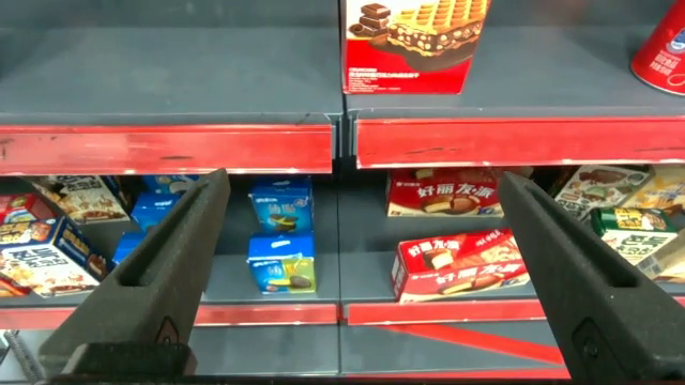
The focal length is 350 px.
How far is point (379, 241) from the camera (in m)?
0.642
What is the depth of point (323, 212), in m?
0.679
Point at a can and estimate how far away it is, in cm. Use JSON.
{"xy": [657, 65], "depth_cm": 28.2}
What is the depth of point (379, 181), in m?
0.722
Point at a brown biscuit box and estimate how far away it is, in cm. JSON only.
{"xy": [410, 43], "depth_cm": 25.9}
